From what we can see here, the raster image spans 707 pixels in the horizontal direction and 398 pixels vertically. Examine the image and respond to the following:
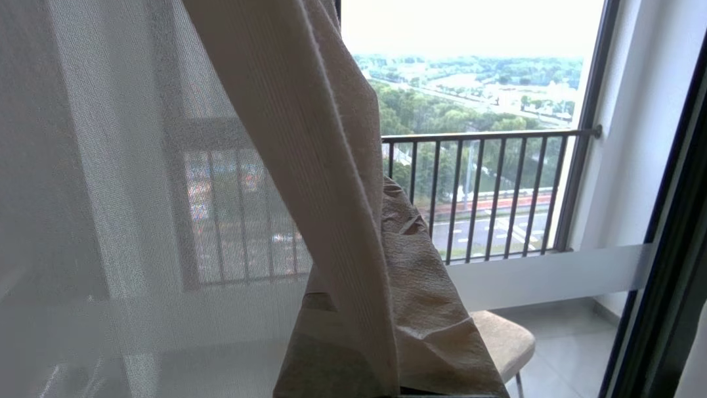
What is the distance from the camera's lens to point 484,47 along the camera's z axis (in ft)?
6.27

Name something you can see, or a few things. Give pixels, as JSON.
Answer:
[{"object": "curtain", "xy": [304, 134]}]

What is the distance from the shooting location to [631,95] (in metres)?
1.95

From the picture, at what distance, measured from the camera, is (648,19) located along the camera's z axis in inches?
72.96

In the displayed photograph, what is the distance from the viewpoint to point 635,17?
1.85 m

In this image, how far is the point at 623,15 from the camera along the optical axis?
6.200 ft

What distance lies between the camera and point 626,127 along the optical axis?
2.00 m
